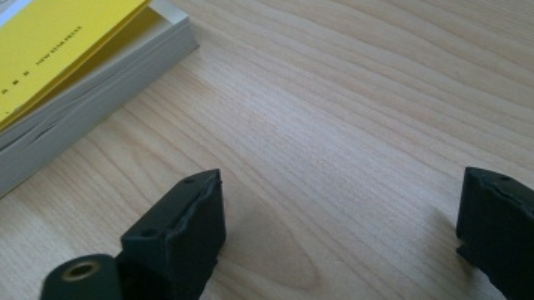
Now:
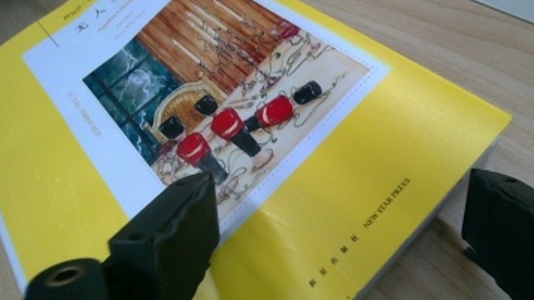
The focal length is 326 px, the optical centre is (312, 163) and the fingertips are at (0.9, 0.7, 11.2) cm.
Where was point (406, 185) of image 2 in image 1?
[78, 31]
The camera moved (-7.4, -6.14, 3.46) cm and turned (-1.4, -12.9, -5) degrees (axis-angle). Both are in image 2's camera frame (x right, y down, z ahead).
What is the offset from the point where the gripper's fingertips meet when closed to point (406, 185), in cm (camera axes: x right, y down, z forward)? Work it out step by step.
In image 1: (78, 31)
Lens distortion: small
With the camera's turn undone = (78, 31) rotated by (1.4, 12.9, 5) degrees = (184, 23)
Disparity in x = 184 - 406 = -222 px
Pixels from centre = 184 - 312 = -128 px
Depth = (focal length * move right - pixels from centre * move ahead) / disparity = (326 * (-7.4) - (-128) * 3.46) / (-222) = (-2412.4 - (-442.88)) / (-222) = -1969.52 / (-222) = 8.9 cm
Right of the camera = (x - centre x) * depth / focal length = (406 - 312) * 8.9 / 326 = 2.6 cm
Down from the camera = (y - centre y) * depth / focal length = (185 - 163) * 8.9 / 326 = 0.6 cm
From the fingertips = (right, down, depth) - fingertips = (2.6, 0.6, 8.9) - (0.9, 0.7, 11.2) = (1.7, -0.1, -2.3) cm
Is that point where the fingertips would close? yes
